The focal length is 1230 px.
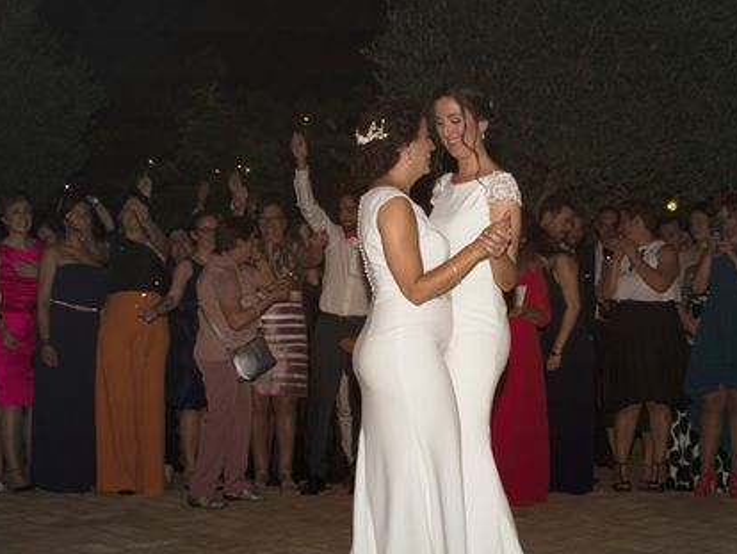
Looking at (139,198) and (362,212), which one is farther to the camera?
(139,198)

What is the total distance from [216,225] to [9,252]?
167cm

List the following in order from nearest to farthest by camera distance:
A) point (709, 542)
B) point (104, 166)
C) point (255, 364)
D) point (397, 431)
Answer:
point (397, 431), point (709, 542), point (255, 364), point (104, 166)

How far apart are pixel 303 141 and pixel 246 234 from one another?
96 centimetres

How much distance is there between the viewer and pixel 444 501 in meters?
4.96

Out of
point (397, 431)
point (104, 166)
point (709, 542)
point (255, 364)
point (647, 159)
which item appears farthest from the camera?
point (104, 166)

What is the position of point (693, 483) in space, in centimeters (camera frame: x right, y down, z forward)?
(245, 156, 912)

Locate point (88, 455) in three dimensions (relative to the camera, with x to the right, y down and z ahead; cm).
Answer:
(-211, 134, 936)

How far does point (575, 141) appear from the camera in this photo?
20618 mm

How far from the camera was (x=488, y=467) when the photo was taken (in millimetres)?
5283

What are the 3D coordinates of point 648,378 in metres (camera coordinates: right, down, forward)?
(2.09, 0.76, 9.06)

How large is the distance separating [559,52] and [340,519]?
14179 mm

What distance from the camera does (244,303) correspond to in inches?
356

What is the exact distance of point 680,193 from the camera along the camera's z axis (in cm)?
2251

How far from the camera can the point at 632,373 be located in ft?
29.8

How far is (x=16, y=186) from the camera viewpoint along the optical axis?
28.0m

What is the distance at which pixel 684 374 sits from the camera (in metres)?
9.12

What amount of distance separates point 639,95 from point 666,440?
41.3 ft

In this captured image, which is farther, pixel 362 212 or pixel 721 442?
pixel 721 442

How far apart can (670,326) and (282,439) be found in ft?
10.1

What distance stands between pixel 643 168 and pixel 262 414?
44.2 ft

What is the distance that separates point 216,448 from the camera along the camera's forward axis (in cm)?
863

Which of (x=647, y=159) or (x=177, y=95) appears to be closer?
(x=647, y=159)
